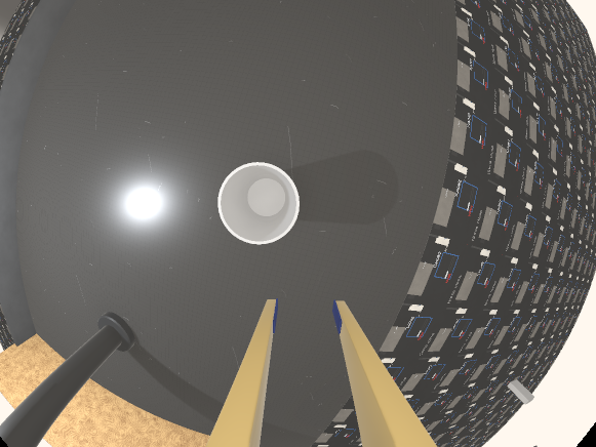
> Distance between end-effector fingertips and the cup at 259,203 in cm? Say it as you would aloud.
twenty centimetres
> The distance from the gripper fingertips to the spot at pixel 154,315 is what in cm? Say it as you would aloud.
thirty-six centimetres
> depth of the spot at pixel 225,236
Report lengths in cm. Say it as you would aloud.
thirty-two centimetres
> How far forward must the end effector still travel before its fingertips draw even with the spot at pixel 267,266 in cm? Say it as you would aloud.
twenty centimetres
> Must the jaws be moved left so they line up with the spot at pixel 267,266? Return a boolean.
true
